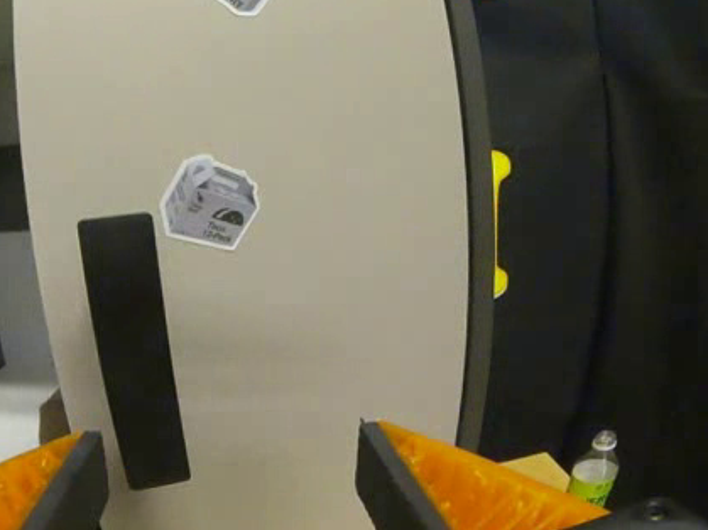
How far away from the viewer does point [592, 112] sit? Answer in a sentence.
Point [592, 112] has a depth from the camera of 1.079 m.

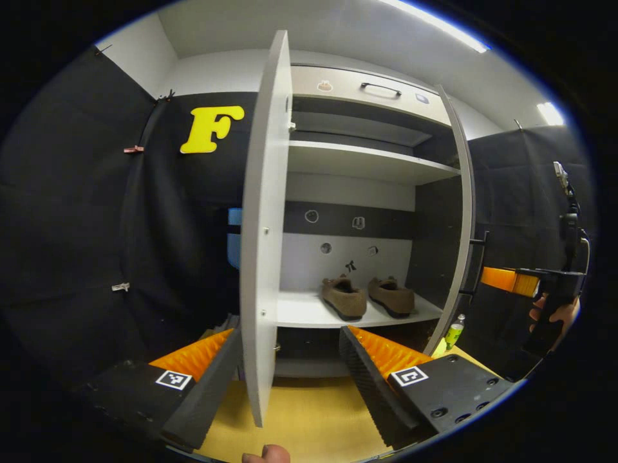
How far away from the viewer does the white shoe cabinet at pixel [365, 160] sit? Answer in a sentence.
The white shoe cabinet at pixel [365, 160] has a depth from the camera of 0.496 m.

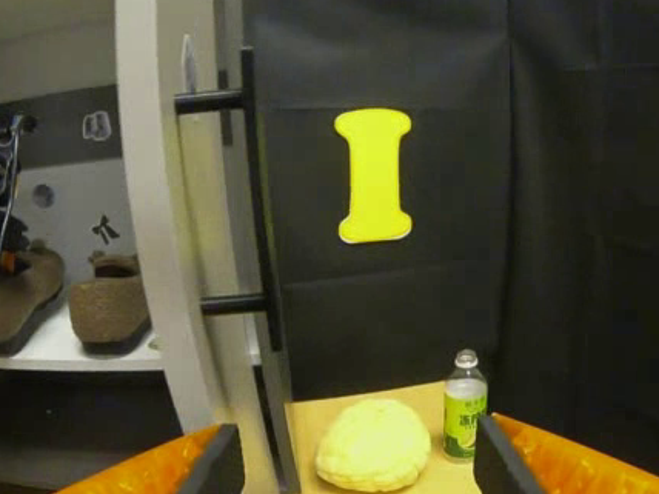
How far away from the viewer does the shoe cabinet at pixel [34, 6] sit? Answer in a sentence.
The shoe cabinet at pixel [34, 6] has a depth from the camera of 0.463 m.

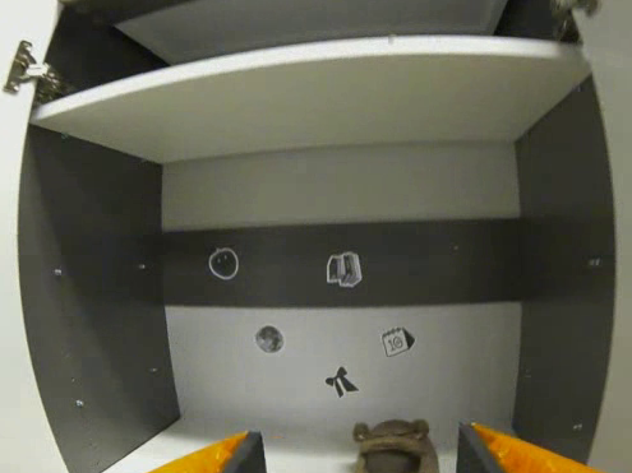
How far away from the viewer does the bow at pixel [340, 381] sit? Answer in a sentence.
The bow at pixel [340, 381] has a depth from the camera of 0.529 m.

